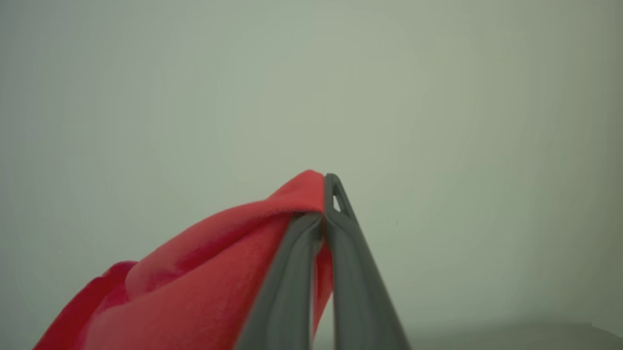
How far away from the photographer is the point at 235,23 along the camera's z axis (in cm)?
40.9

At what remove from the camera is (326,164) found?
19.60 inches

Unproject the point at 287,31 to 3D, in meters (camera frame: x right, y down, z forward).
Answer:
(-0.045, -0.255, 0.424)

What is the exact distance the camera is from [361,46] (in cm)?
44.7

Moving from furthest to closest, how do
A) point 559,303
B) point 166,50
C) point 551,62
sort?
point 559,303
point 551,62
point 166,50

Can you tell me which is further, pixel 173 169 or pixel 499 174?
pixel 499 174

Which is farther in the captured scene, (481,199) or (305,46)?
(481,199)

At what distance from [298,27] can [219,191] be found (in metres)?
0.348

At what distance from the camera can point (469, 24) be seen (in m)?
0.456

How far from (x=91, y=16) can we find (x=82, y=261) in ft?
1.568

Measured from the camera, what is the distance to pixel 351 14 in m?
0.429

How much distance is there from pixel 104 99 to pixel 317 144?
0.400 metres

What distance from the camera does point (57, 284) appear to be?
475mm

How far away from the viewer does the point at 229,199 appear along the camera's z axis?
1.600ft

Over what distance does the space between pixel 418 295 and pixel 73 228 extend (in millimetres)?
802

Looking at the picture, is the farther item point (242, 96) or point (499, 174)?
point (499, 174)

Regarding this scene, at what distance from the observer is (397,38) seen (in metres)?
0.450

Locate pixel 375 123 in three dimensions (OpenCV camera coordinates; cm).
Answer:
(12.8, -10.2, 48.9)

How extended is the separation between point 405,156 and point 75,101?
646 millimetres

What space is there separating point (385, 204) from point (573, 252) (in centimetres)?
55.2

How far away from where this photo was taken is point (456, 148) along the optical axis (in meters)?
0.526

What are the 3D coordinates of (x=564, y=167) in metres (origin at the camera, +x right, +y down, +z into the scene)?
(0.603, -0.013, 0.540)

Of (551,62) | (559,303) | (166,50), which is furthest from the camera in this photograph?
(559,303)
